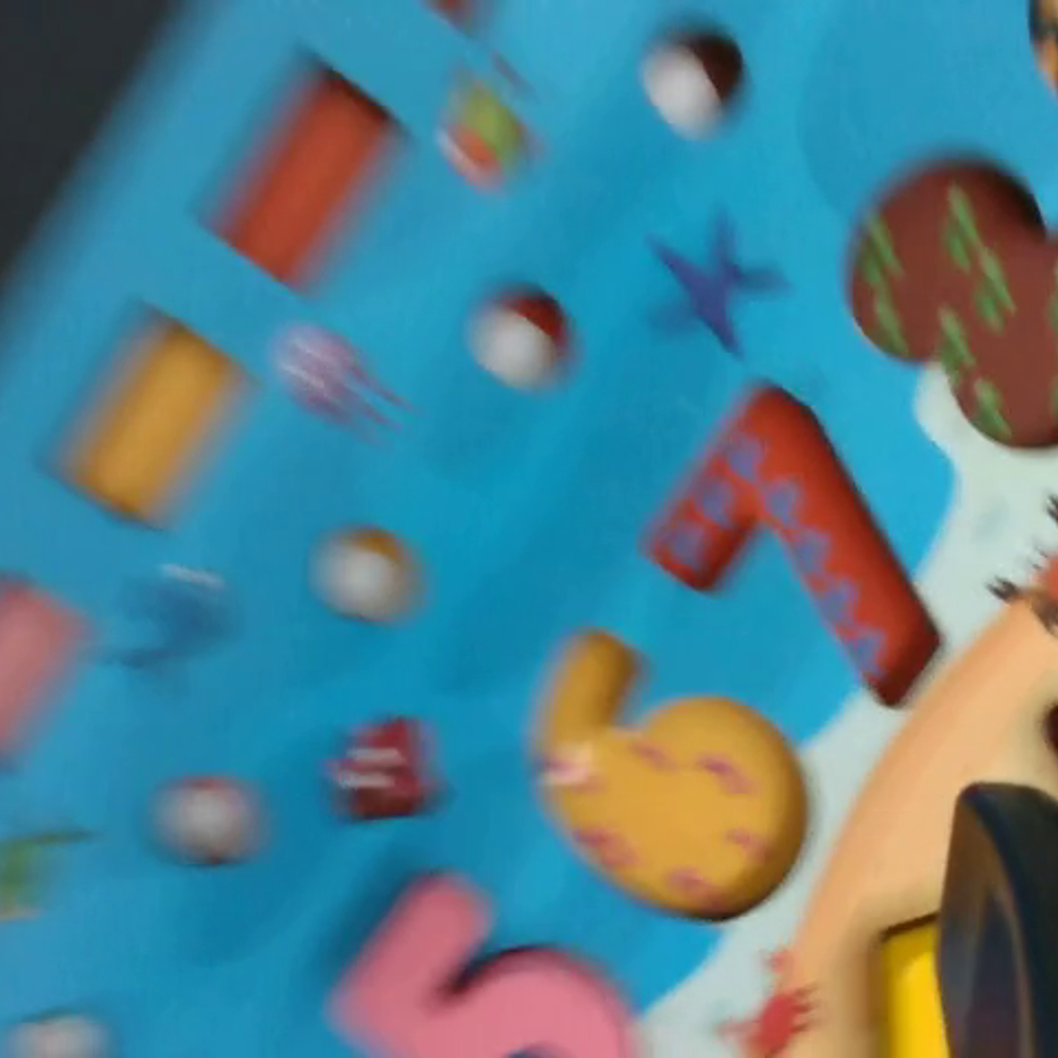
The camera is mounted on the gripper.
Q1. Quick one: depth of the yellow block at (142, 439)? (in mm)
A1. Approximately 184 millimetres.

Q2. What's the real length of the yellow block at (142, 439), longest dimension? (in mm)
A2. It comes to about 26 millimetres.

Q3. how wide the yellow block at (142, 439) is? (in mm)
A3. That'd be about 15 millimetres.

